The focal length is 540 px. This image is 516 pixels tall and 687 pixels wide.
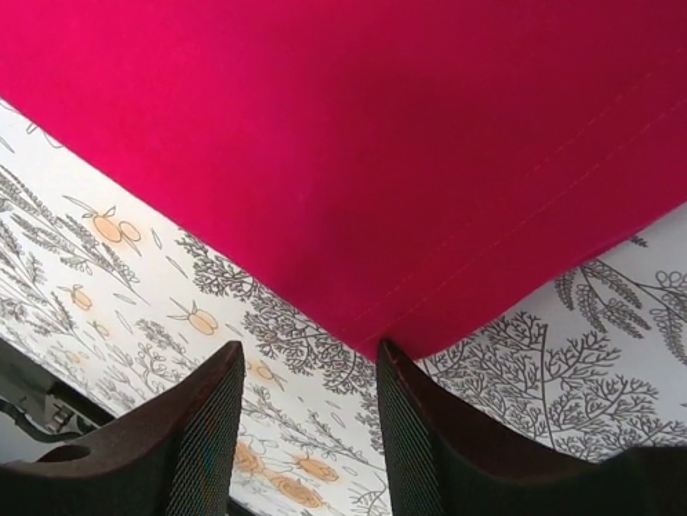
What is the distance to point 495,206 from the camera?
11.6cm

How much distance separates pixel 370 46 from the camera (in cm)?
10.4

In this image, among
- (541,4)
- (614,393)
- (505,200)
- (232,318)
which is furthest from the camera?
(232,318)

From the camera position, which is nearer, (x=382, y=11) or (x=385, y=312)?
(x=382, y=11)

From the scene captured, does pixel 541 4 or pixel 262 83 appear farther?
pixel 262 83

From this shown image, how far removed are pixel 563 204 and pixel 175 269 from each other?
0.13 m

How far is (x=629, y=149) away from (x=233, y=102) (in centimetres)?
8.2

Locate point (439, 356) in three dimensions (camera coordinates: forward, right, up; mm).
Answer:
(157, 27, -28)

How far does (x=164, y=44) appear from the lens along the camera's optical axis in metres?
0.12

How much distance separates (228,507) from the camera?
327 mm

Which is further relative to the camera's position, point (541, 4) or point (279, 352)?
point (279, 352)

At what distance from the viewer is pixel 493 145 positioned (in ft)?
0.35

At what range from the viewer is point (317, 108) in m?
0.12

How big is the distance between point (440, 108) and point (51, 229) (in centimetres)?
16.0

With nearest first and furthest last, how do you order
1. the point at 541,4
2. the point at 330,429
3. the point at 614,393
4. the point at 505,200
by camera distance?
the point at 541,4
the point at 505,200
the point at 614,393
the point at 330,429

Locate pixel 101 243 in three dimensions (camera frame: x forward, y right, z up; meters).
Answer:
(0.191, -0.088, 0.005)

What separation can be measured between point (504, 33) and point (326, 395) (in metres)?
0.14

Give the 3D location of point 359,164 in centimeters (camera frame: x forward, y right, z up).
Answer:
(12.3, 0.3, 2.1)

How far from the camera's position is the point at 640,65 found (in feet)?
0.29

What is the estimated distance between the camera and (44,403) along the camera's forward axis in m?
0.35

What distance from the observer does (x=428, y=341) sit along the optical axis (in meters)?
0.15

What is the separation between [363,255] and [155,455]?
81 mm

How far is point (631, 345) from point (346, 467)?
0.14 meters
